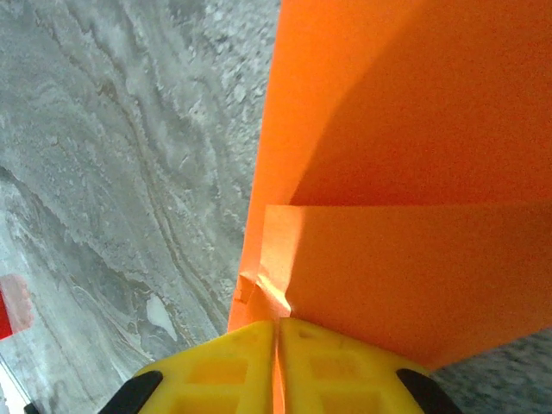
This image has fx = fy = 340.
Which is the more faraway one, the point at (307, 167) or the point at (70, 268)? point at (70, 268)
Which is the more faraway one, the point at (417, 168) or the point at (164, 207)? point at (164, 207)
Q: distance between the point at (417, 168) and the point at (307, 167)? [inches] 0.9
